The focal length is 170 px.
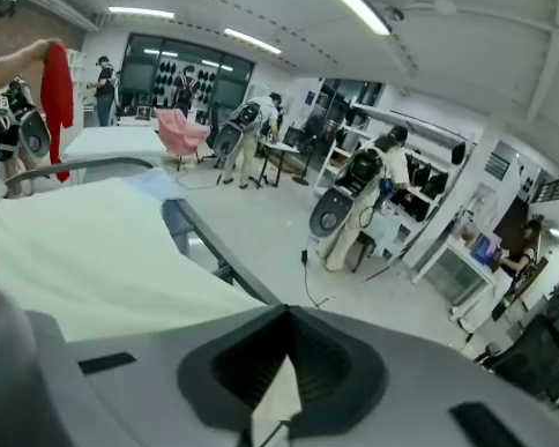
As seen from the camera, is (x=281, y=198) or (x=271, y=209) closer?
(x=271, y=209)

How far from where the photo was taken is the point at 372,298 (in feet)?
4.930

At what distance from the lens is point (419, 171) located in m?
1.671

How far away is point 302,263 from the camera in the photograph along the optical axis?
1656 mm

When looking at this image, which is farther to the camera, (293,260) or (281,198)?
(281,198)

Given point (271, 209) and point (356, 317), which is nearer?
point (356, 317)

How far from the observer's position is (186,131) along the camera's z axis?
257.5cm

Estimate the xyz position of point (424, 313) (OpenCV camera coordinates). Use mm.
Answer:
(1635, 1049, 1472)

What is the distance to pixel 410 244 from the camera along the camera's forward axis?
2255 mm

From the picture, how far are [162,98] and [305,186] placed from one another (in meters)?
4.577

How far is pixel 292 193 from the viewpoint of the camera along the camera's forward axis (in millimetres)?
3099

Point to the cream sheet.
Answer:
(95,259)

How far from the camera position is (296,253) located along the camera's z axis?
1763 millimetres

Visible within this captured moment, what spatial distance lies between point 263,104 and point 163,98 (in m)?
3.858

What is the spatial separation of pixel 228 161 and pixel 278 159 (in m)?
2.301

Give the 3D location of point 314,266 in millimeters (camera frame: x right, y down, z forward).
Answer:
(349, 430, 1685)

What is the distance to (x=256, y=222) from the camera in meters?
2.012

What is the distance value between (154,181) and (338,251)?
5.219ft
